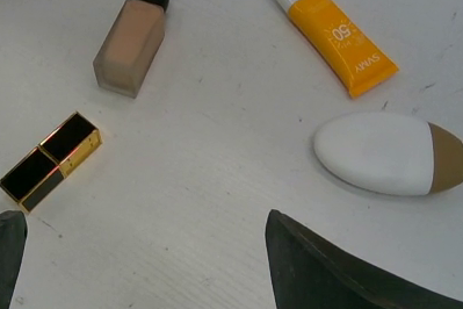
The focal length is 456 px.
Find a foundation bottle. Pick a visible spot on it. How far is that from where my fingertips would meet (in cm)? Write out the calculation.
Where the fingertips would meet: at (144, 223), depth ~ 14.9 cm
Foundation bottle: at (131, 44), depth ~ 33.3 cm
Ahead = object depth - fingertip depth = 33.3 - 14.9 = 18.4 cm
Right of the fingertips ~ -1.7 cm
Down from the fingertips ~ -11.0 cm
Straight-line distance = sqrt(ahead**2 + right**2 + down**2) = sqrt(18.4**2 + (-1.7)**2 + (-11.0)**2) = 21.5 cm
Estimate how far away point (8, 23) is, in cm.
37.8
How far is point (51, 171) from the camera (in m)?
0.305
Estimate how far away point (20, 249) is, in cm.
14.7
